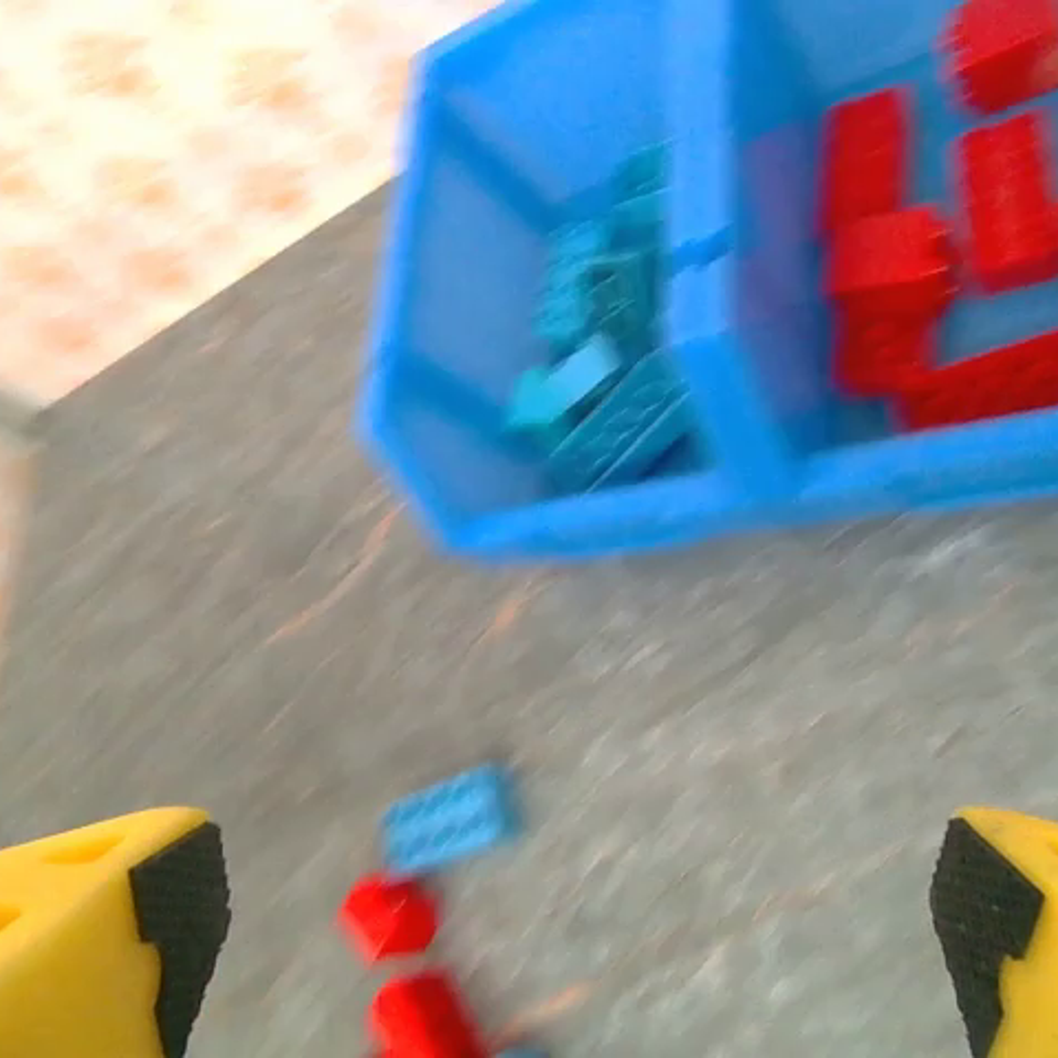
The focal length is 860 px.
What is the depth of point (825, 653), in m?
0.33
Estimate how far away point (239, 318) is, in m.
0.67
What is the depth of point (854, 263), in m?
0.34
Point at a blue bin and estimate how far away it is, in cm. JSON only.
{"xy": [545, 93], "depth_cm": 42.1}
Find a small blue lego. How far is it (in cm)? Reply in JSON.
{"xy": [457, 816], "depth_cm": 38.0}
